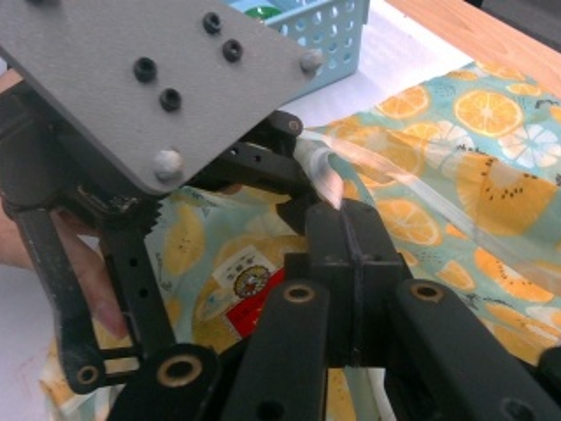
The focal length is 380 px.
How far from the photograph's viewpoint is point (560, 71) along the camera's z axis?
1.145 feet

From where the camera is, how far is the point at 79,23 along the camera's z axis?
8.3 cm

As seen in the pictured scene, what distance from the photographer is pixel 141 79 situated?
0.300 ft

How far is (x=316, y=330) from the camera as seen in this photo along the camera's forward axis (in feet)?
0.204

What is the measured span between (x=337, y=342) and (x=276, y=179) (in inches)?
3.41

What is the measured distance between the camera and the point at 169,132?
0.097 metres

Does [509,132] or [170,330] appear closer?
[170,330]

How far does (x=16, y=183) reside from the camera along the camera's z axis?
0.115 meters

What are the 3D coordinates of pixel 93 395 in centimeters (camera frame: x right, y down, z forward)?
(-9.7, 9.7, 20.5)

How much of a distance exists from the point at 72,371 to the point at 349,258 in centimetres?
9.3

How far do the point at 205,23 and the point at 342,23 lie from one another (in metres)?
0.232

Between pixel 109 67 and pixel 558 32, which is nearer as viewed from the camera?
pixel 109 67

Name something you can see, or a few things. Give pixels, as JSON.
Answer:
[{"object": "tin", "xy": [251, 290]}]

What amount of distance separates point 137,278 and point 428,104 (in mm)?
268

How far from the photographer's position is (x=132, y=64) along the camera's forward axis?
0.090 meters

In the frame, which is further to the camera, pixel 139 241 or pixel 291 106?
pixel 291 106

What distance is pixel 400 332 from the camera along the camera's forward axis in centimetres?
6.7

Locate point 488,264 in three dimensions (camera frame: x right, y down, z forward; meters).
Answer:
(0.121, 0.031, 0.215)
